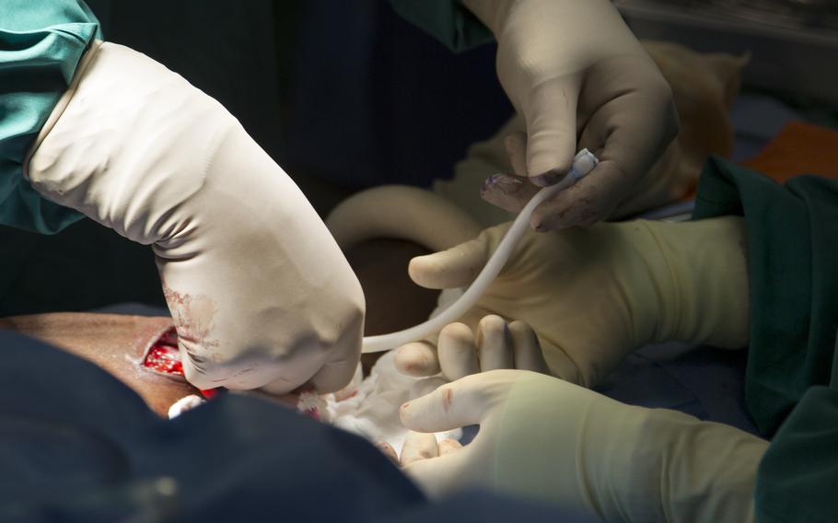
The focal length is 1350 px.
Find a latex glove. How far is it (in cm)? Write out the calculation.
Location: (600, 292)
Edges: (418, 284), (747, 281)
Span in pixels = √((747 - 418)² + (284 - 281)²) = 329 px
Real span ≈ 18.7 cm
Depth = focal length × real span / span in pixels = 1350 × 18.7 / 329 = 76.7 cm
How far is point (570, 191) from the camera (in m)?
0.713
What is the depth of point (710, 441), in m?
0.643
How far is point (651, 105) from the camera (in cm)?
74.3
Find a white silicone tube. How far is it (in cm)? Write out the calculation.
Location: (487, 271)
Edges: (364, 352), (596, 156)
Span in pixels = √((596 - 364)² + (352 - 156)²) = 304 px
Real span ≈ 16.1 cm
Depth = focal length × real span / span in pixels = 1350 × 16.1 / 304 = 71.5 cm
